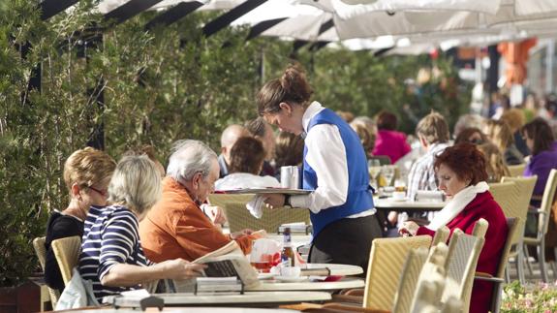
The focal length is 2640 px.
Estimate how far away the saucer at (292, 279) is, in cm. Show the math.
Edges: (276, 279), (308, 279)
Real size ~ 13.3 cm
Apparent size = 308 - 276 = 32 px
Depth = focal length * real size / apparent size = 2640 * 13.3 / 32 = 1097.2 cm
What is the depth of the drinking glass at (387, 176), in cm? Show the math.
Edges: (388, 165), (388, 186)
Real size ~ 17.3 cm
Apparent size = 186 - 165 = 21 px
Depth = focal length * real size / apparent size = 2640 * 17.3 / 21 = 2174.9 cm
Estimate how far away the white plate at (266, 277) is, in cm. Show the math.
Edges: (258, 275), (275, 275)
Real size ~ 7.1 cm
Apparent size = 275 - 258 = 17 px
Depth = focal length * real size / apparent size = 2640 * 7.1 / 17 = 1102.6 cm
